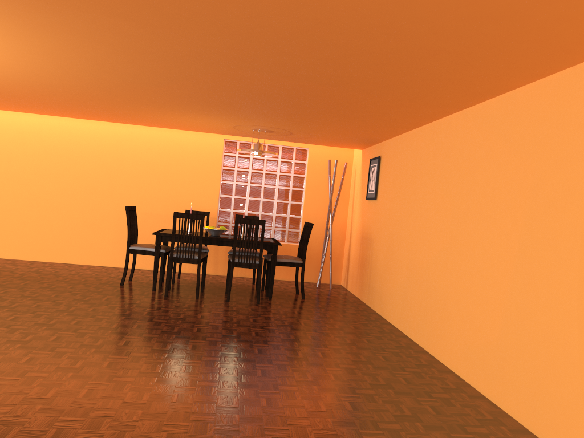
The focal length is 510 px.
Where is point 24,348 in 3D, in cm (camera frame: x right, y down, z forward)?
(-153, 74, 289)

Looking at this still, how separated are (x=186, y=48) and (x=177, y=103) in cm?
163

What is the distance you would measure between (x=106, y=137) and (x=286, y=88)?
364 centimetres

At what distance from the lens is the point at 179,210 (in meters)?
6.31

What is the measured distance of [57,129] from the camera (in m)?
6.11

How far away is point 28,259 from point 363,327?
4.25 meters

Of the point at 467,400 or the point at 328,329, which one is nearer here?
the point at 467,400

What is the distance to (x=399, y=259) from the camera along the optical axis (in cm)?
443

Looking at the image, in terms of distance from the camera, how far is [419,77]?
2753 millimetres

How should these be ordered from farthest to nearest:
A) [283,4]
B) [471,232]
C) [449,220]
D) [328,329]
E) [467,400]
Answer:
[328,329]
[449,220]
[471,232]
[467,400]
[283,4]

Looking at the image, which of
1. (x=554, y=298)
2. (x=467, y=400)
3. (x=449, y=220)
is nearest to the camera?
(x=554, y=298)

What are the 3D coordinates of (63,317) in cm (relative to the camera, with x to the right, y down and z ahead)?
(-164, 71, 363)

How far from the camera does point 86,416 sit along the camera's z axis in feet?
6.90

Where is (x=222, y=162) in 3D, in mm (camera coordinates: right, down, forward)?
(-880, -715, 6373)

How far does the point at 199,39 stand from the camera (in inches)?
96.2

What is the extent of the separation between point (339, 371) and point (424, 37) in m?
1.91

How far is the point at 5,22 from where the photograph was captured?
2.47 meters

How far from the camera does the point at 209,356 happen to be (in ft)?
10.1

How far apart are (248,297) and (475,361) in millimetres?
2592

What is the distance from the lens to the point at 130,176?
20.4 ft

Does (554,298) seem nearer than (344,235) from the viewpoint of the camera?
Yes

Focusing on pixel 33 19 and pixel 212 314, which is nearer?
pixel 33 19

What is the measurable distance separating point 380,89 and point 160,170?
384cm
